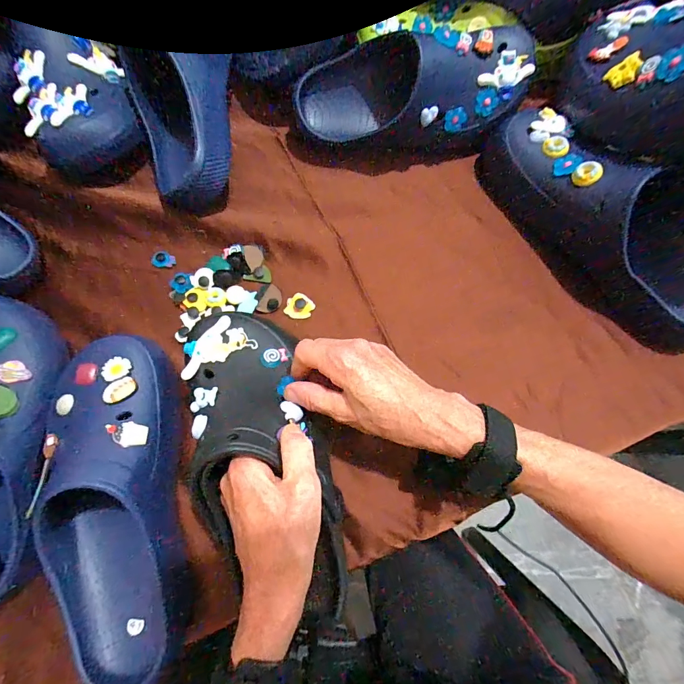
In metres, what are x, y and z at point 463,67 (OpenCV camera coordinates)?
(0.126, -0.284, 0.389)

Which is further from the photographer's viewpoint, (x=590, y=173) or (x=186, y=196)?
(x=186, y=196)

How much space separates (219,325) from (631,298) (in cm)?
39.5

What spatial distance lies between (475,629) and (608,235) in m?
0.423

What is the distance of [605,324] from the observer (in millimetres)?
384

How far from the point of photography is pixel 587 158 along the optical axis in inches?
14.19

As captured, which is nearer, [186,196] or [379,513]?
[379,513]

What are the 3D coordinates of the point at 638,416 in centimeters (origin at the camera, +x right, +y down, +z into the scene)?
(29.4, 7.4, 37.3)

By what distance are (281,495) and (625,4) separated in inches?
22.74

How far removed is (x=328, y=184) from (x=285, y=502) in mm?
366

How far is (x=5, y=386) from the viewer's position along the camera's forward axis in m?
0.327

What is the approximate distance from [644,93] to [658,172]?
0.242ft

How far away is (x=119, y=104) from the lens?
1.369 ft

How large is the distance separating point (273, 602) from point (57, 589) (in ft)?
0.612

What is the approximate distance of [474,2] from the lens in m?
0.429

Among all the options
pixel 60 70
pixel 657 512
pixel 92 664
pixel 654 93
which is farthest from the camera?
pixel 60 70

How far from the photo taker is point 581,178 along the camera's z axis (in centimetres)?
35.7

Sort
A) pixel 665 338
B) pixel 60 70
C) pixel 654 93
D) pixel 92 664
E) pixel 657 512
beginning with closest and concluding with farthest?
pixel 657 512, pixel 92 664, pixel 654 93, pixel 665 338, pixel 60 70

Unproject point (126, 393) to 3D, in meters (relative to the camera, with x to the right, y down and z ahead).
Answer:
(-0.183, 0.043, 0.318)

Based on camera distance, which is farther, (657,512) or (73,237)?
(73,237)

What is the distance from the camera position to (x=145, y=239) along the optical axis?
434 millimetres

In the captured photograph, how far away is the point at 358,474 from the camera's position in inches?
13.63

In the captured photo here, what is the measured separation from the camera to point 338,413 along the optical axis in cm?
28.7
